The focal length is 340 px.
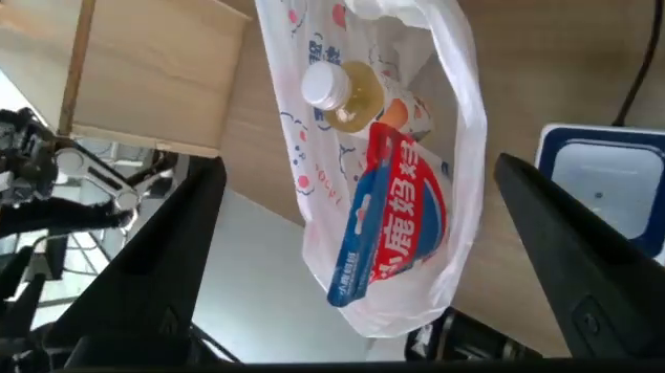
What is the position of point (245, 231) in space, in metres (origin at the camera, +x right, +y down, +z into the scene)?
(-0.436, 0.224, 1.723)

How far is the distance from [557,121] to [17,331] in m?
0.63

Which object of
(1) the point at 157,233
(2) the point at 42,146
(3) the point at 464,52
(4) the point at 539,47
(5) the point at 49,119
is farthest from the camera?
(2) the point at 42,146

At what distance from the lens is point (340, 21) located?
370 millimetres

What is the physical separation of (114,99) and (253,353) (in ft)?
4.57

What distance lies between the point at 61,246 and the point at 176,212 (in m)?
2.94

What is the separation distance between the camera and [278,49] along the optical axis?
0.34 meters

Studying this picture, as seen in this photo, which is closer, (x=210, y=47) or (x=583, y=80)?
(x=583, y=80)

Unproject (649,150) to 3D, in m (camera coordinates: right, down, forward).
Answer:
(0.248, -0.028, 0.267)

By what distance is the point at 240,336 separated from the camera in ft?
5.47

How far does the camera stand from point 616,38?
0.981 feet

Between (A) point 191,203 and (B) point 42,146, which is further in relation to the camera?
(B) point 42,146

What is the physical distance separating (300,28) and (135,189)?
1701mm

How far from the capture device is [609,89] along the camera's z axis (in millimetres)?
297

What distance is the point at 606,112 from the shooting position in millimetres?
297

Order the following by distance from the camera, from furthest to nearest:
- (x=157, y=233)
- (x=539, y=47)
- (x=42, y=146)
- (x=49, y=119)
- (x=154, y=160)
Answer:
(x=154, y=160)
(x=42, y=146)
(x=49, y=119)
(x=539, y=47)
(x=157, y=233)

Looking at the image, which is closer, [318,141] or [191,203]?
[191,203]

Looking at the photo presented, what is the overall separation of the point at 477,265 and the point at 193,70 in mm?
572

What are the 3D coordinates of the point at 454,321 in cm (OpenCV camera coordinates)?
(12.7, 14.0, 35.6)

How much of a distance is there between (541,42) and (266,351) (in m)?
1.58

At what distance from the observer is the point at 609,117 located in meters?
0.29

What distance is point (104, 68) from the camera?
53.3cm

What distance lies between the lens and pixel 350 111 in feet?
1.07
